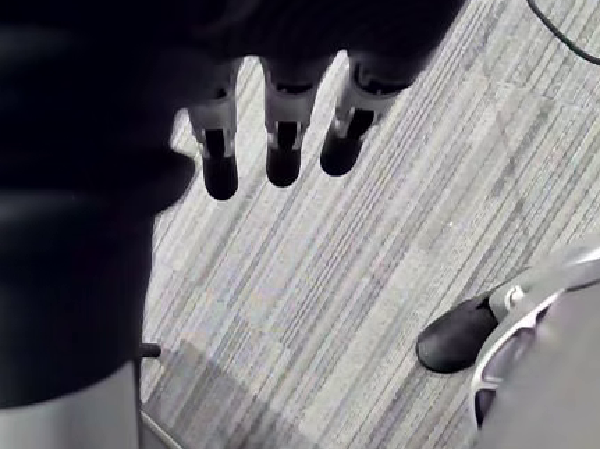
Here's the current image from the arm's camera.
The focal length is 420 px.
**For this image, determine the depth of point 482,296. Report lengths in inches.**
21.9

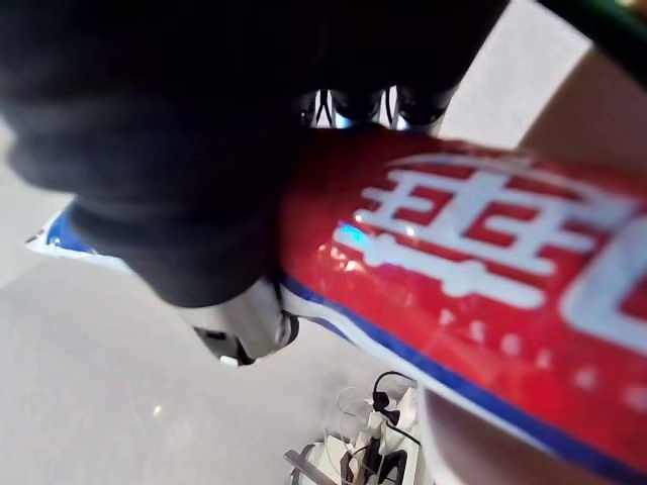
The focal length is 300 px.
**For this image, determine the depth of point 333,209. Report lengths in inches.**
2.8

